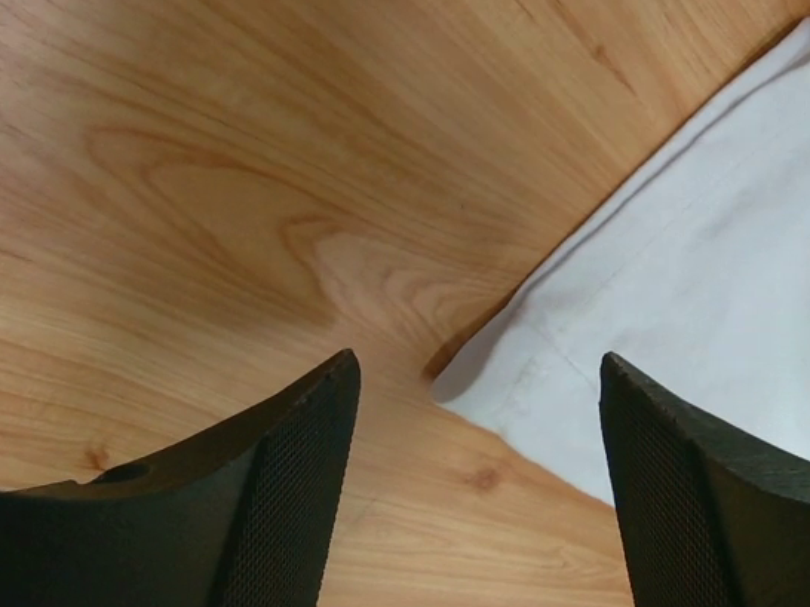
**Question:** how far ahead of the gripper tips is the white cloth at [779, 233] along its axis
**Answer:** 84 millimeters

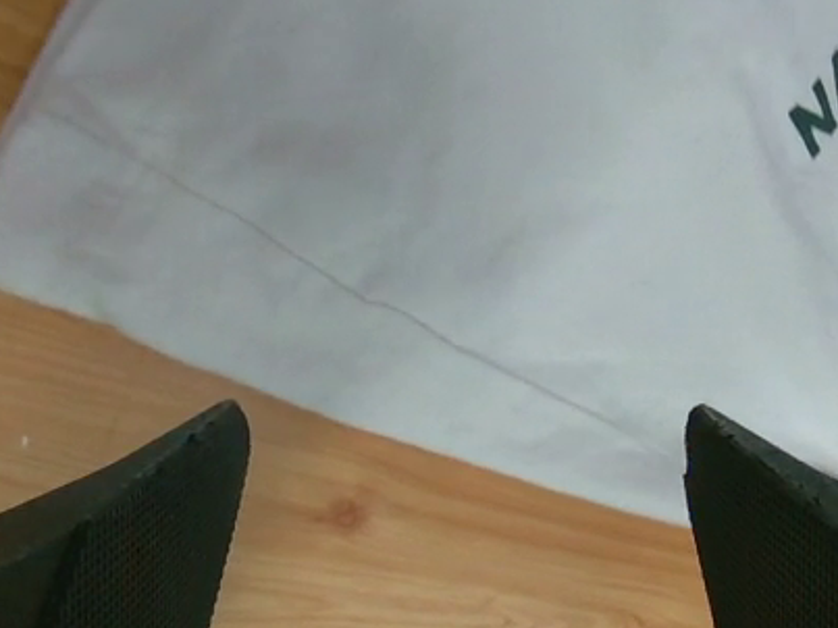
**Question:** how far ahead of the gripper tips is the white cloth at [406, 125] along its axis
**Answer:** 86 millimeters

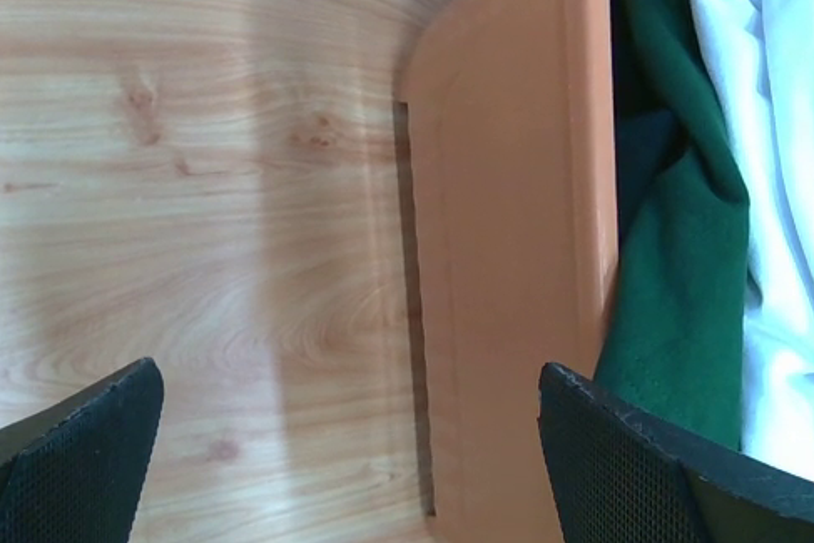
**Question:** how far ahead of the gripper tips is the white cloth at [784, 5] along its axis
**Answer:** 138 millimeters

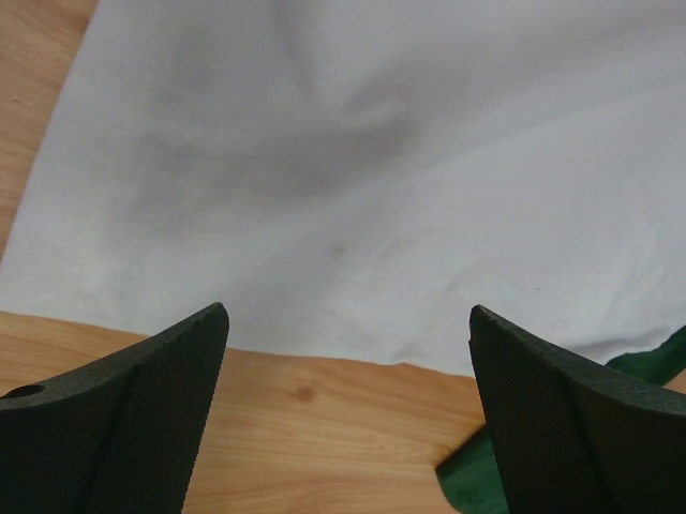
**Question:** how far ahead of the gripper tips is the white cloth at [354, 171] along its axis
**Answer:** 91 millimeters

